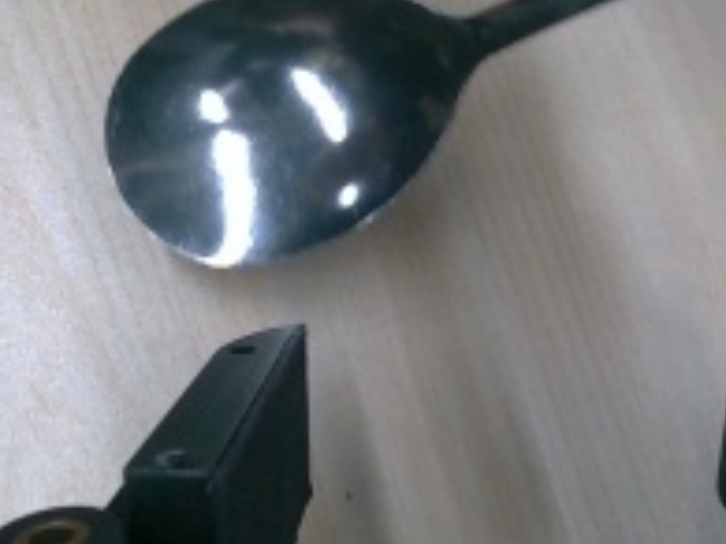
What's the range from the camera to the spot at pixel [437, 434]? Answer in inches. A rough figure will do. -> 5 in.
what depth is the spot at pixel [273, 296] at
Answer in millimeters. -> 132 mm.
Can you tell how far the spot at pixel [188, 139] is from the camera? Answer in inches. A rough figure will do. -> 5 in.
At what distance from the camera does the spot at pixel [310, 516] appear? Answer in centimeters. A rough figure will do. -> 12 cm.
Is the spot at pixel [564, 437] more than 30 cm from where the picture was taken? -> No.
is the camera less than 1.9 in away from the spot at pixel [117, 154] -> No.
